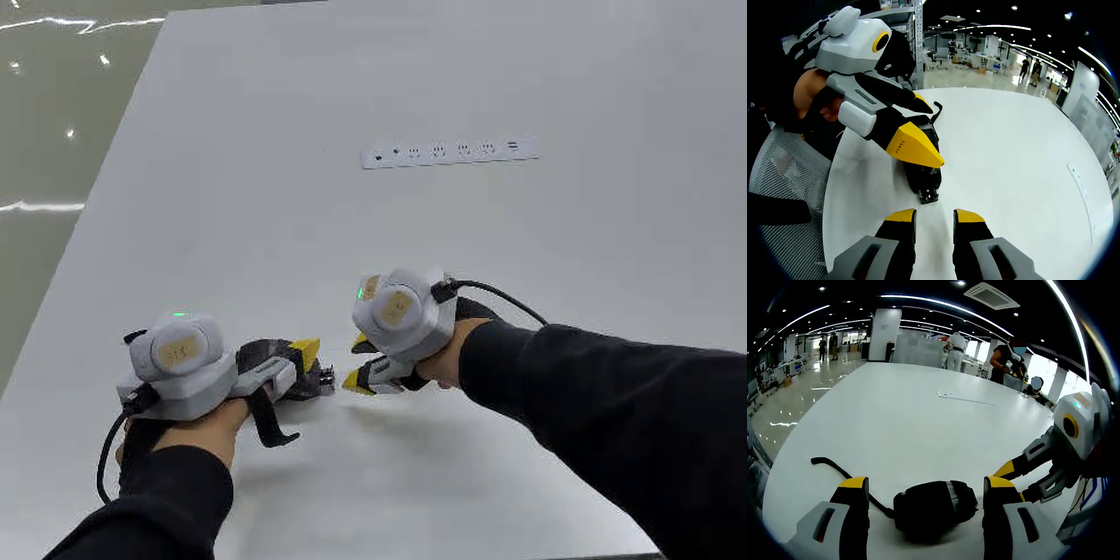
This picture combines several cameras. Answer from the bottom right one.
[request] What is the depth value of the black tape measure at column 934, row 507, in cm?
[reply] Roughly 8.2 cm
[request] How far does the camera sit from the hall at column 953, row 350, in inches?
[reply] Roughly 90.6 in
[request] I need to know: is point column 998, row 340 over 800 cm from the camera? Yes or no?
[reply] No
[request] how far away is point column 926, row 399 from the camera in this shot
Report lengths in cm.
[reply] Roughly 43.5 cm
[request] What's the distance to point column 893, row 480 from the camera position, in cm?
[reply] Roughly 17.5 cm
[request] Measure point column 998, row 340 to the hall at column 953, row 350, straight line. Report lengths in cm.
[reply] Roughly 416.2 cm
